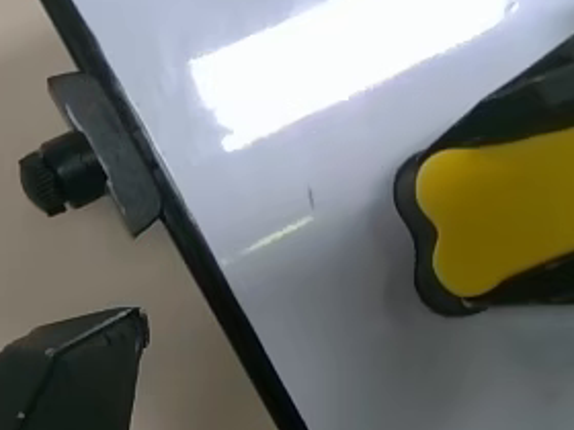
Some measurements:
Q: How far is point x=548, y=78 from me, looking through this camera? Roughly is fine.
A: 6 in.
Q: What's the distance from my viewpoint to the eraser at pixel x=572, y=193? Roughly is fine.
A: 6 in.
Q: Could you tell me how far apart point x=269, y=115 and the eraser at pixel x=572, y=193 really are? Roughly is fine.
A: 2 in.
